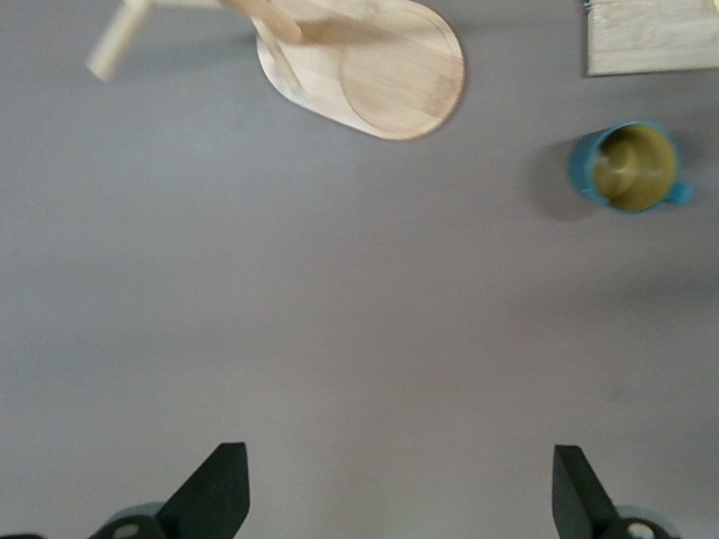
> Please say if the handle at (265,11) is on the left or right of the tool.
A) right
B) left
B)
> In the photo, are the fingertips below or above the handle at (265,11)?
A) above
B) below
B)
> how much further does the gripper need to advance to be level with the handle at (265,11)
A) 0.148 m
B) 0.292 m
B)
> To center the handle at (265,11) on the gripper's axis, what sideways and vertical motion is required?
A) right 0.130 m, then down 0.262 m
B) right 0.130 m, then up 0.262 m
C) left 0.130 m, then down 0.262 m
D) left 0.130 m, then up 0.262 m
D)
